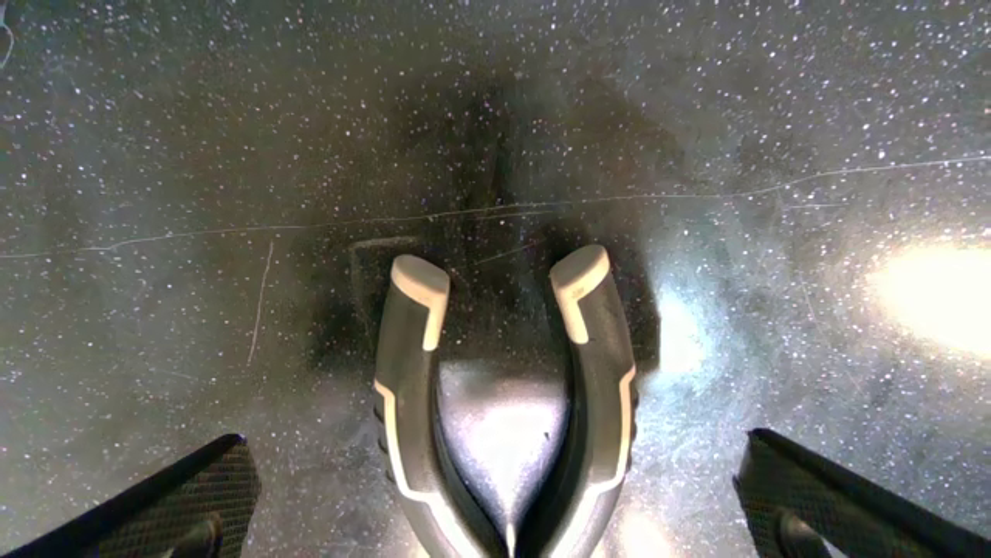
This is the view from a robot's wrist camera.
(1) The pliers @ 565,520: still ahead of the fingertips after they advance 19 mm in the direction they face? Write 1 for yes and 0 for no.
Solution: 0
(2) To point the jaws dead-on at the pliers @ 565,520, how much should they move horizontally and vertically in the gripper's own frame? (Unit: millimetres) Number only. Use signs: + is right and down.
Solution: +18, +24
